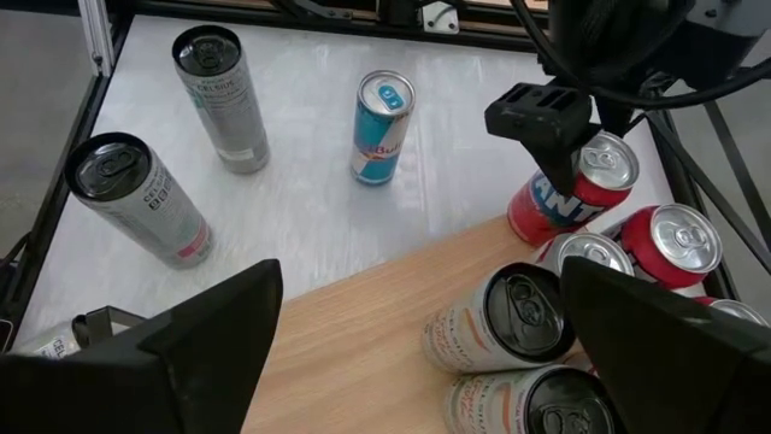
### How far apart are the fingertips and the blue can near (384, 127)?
0.261 m

